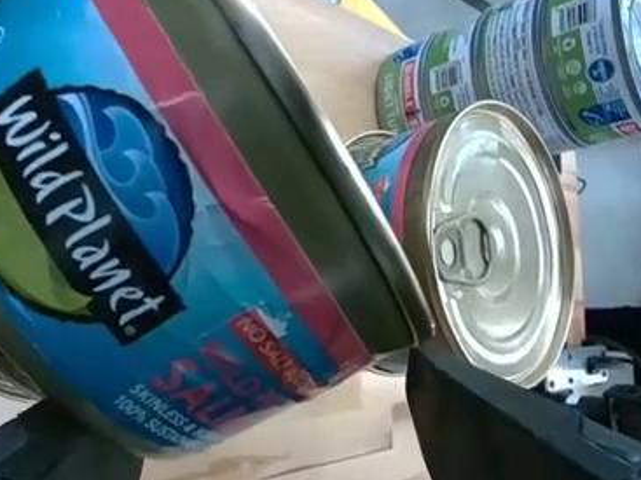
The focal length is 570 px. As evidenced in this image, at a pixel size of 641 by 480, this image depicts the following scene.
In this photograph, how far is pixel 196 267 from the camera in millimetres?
68

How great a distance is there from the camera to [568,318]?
211 millimetres

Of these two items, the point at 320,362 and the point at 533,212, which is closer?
the point at 320,362

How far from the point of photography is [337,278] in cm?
7.4

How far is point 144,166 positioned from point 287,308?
2.5 centimetres

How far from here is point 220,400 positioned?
3.05 inches

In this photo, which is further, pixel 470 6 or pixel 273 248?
pixel 470 6

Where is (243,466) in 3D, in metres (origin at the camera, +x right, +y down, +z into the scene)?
(-0.060, 0.176, 0.426)

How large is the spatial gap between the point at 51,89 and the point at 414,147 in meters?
0.121

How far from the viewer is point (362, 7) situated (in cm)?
159.4

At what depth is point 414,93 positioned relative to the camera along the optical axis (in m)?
0.327

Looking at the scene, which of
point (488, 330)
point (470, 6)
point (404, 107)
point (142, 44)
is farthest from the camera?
point (470, 6)

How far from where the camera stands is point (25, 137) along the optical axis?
6.4 centimetres

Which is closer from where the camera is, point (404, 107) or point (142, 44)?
point (142, 44)

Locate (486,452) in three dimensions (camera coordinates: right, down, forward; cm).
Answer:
(2.3, 3.0, 8.2)

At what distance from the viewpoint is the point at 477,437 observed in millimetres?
84

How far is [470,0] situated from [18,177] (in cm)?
274.7

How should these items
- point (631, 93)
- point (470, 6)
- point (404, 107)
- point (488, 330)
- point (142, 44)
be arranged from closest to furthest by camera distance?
point (142, 44) → point (488, 330) → point (631, 93) → point (404, 107) → point (470, 6)

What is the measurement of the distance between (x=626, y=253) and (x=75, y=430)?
3746 mm

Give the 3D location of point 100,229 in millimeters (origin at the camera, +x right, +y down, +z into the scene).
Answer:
(-26, -1, 65)

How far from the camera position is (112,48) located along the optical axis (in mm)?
64
